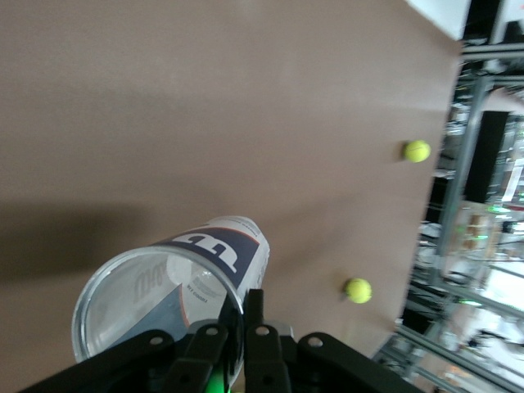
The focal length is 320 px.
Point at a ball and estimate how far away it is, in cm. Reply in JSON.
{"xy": [417, 151], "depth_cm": 94.6}
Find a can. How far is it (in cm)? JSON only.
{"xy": [166, 286], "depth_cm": 19.0}
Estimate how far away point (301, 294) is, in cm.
73.6
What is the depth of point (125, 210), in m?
0.38
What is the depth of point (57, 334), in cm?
35.5
